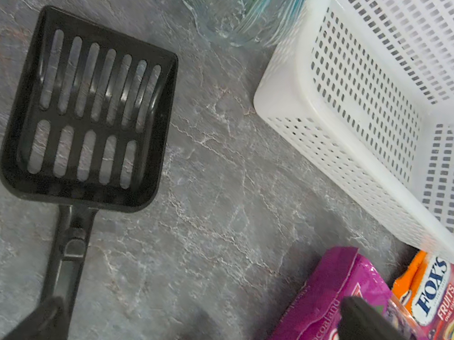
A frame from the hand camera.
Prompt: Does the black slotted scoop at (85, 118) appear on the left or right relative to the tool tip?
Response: left

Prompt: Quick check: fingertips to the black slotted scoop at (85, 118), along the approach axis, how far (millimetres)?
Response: about 144 mm

